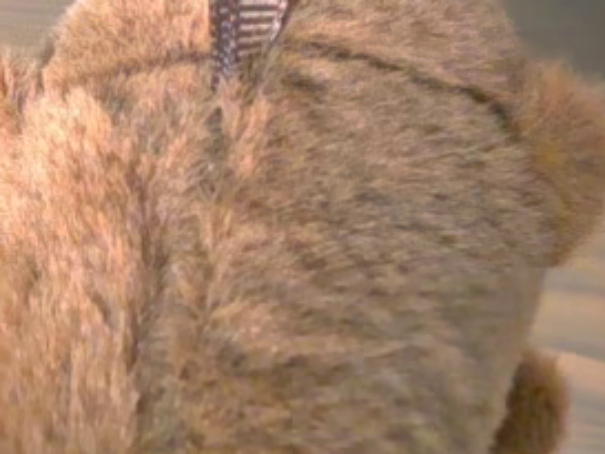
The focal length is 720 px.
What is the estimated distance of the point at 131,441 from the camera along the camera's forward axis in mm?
65

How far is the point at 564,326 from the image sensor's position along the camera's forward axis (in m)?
0.338

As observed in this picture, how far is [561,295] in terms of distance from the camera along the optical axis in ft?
1.115

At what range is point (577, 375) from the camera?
335 millimetres

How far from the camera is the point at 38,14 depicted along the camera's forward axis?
1.292 feet

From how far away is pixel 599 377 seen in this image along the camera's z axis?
0.334 m
